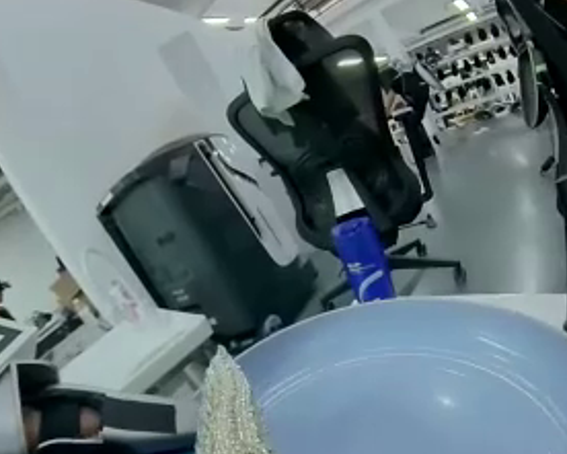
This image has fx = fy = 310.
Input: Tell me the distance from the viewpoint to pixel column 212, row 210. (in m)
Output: 1.384 meters
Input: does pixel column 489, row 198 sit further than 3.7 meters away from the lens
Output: No
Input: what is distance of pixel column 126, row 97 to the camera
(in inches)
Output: 72.7 inches
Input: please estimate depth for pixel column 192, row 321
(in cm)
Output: 80.5 centimeters
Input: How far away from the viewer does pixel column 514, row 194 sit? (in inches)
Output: 74.0 inches
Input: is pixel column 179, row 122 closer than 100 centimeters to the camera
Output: No
